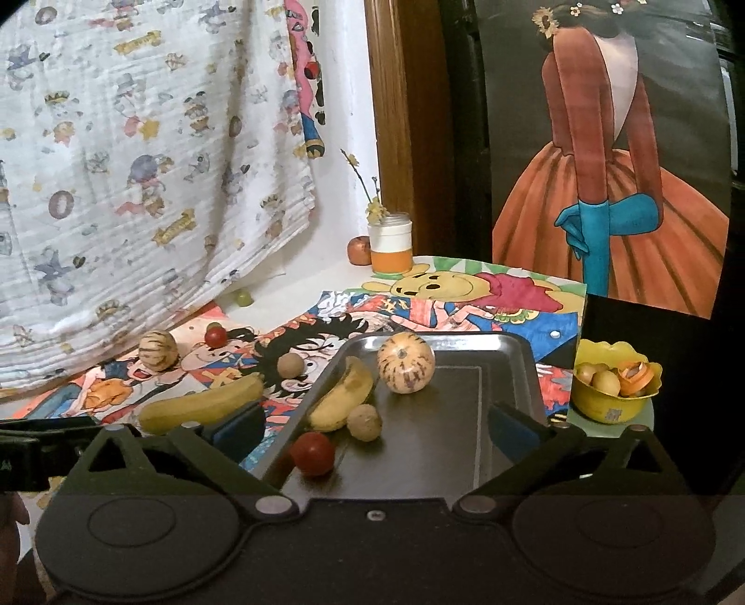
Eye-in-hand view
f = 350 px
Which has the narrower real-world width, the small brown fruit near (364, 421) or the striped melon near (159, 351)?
small brown fruit
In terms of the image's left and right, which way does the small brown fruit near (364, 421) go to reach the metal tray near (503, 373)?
right
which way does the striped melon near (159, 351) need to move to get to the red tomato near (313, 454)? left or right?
right
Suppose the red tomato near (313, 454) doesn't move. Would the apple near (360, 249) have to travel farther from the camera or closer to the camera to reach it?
closer
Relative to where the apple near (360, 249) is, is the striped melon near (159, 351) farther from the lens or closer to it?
closer
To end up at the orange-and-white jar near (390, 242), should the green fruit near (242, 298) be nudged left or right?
right
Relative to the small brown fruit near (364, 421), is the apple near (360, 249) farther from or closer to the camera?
farther
